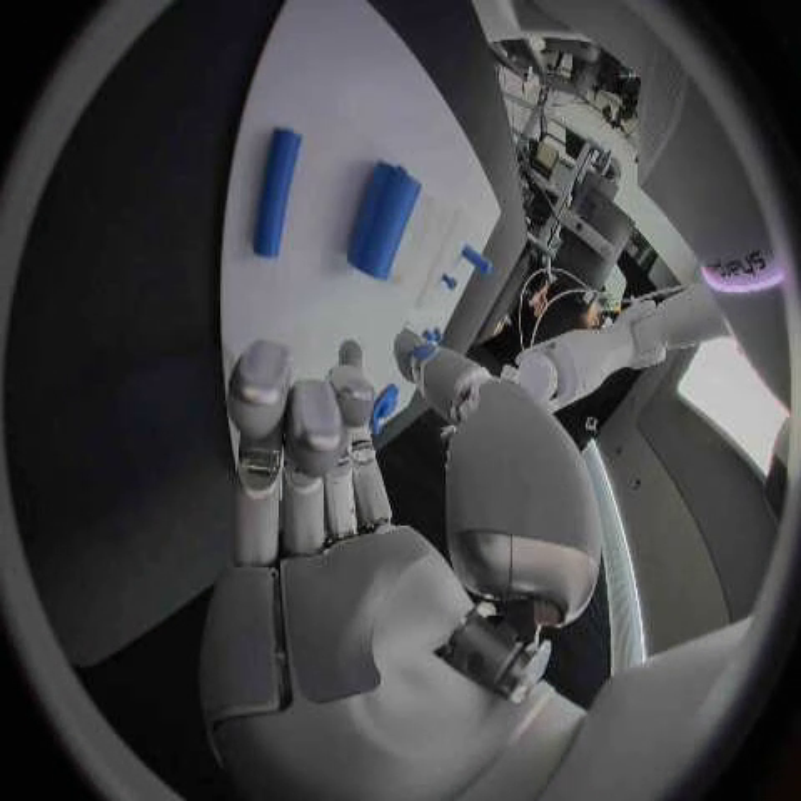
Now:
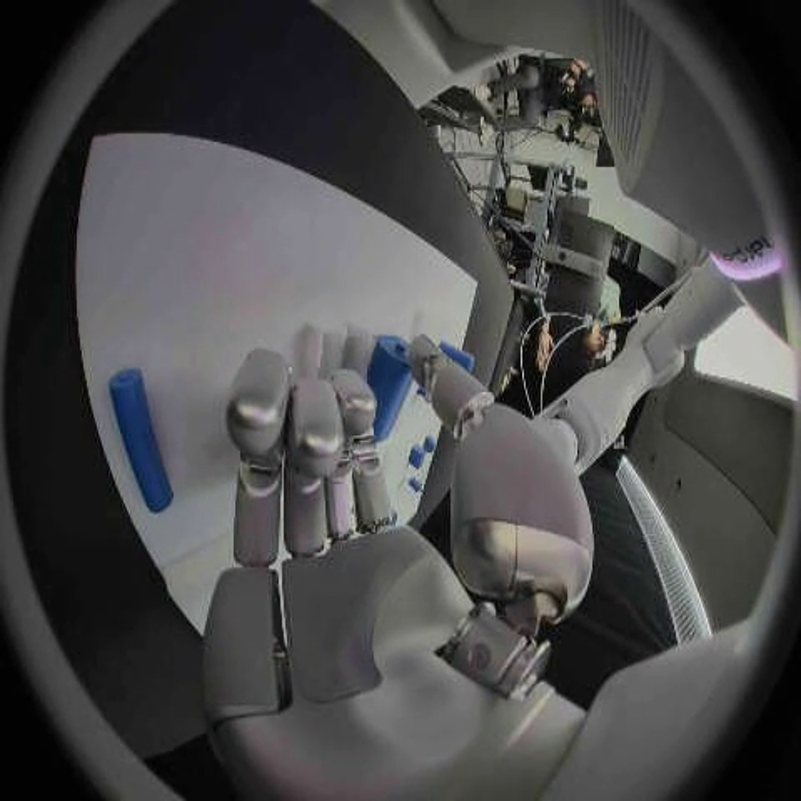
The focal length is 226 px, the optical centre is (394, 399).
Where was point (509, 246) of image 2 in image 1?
[530, 197]
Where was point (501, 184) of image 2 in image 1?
[536, 136]
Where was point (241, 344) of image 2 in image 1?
[348, 160]
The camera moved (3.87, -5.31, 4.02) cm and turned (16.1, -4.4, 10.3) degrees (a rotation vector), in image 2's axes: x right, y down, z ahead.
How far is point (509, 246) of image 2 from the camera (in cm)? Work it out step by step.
Same point in image 1: (530, 197)
Lens distortion: too large to triangulate
Depth by eye ≈ 123.3 cm
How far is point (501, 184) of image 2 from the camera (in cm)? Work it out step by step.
Same point in image 1: (536, 136)
Lens distortion: too large to triangulate
Depth by eye ≈ 104.8 cm
